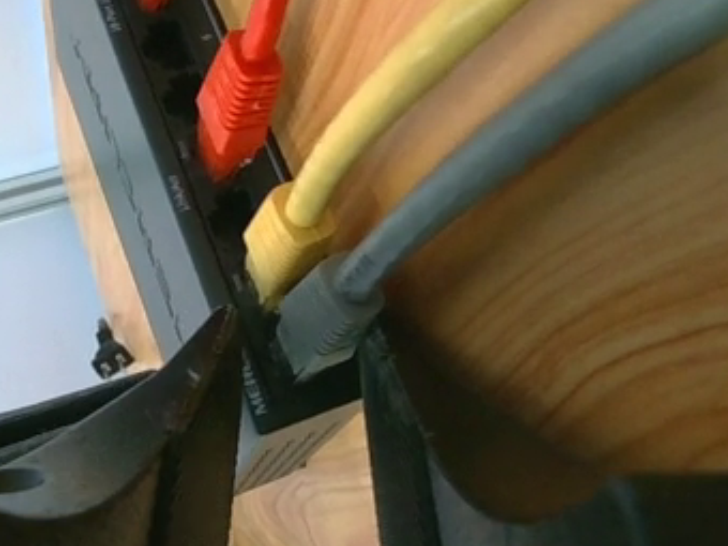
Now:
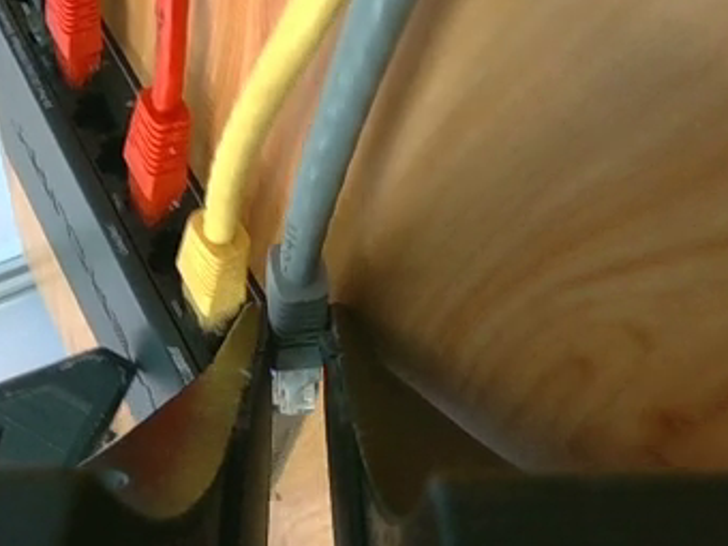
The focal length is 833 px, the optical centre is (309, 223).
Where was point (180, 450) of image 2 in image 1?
on the gripper
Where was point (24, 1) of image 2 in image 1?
out of view
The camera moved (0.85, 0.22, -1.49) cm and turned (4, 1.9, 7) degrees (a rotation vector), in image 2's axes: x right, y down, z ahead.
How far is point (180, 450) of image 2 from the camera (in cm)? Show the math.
Same point in image 1: it moves with the camera, so can't triangulate
Depth ~ 8.5 cm
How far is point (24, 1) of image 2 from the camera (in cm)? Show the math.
Same point in image 1: out of view, so can't triangulate
Depth ~ 21.4 cm
